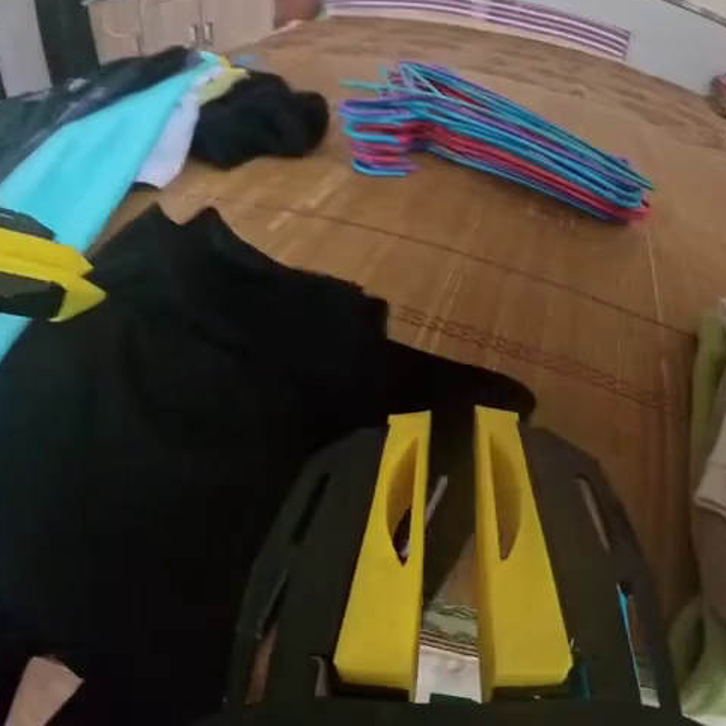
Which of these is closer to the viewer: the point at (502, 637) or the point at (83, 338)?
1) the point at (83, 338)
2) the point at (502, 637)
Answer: 2
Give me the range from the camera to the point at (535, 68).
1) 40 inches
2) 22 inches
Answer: 1
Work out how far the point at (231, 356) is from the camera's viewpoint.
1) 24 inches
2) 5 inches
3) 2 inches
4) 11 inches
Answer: 4
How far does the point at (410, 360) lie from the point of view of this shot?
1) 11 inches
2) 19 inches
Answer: 1
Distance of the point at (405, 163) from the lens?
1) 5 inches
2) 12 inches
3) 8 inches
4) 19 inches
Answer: 4
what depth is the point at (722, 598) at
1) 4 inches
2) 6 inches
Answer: 2
